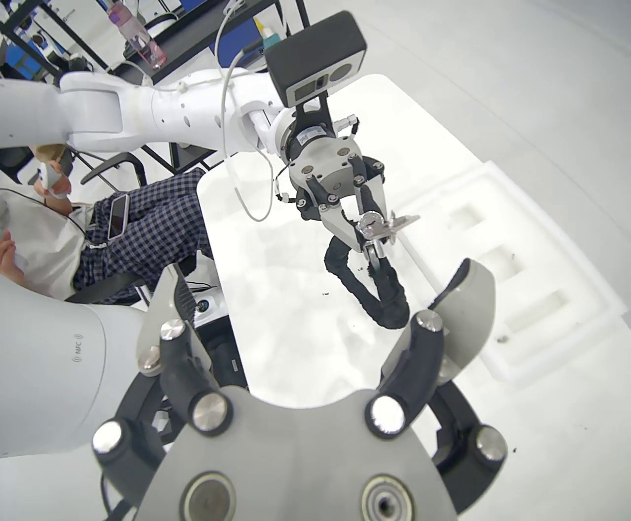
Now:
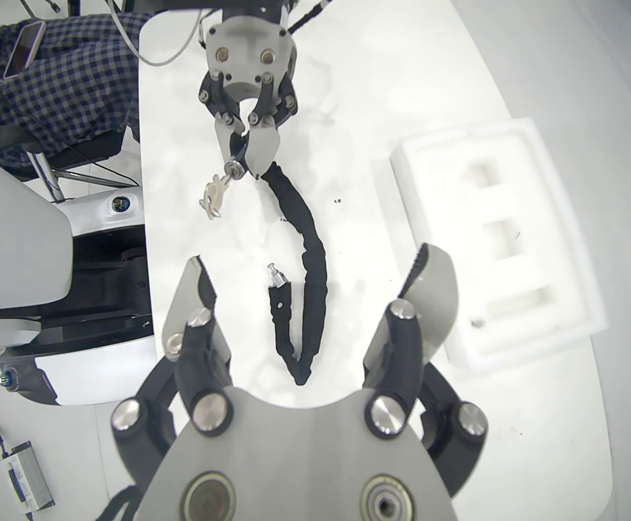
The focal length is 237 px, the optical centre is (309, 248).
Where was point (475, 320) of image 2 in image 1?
[499, 337]
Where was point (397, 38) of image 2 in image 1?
[370, 135]
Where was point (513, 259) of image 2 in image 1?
[516, 277]
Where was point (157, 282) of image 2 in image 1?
[248, 363]
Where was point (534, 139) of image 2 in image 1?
[500, 174]
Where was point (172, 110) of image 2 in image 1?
[231, 237]
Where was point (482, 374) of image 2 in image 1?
[527, 382]
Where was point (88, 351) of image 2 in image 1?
hidden
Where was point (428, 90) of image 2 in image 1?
[404, 165]
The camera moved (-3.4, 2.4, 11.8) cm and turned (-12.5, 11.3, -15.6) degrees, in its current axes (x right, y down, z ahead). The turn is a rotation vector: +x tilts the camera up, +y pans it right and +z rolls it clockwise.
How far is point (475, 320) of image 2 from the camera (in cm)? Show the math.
In image 1: (499, 337)
Lens distortion: too large to triangulate
Estimated depth ~ 28.4 cm
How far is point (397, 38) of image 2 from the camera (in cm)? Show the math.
In image 1: (370, 135)
Lens distortion: too large to triangulate
Estimated depth ~ 39.7 cm
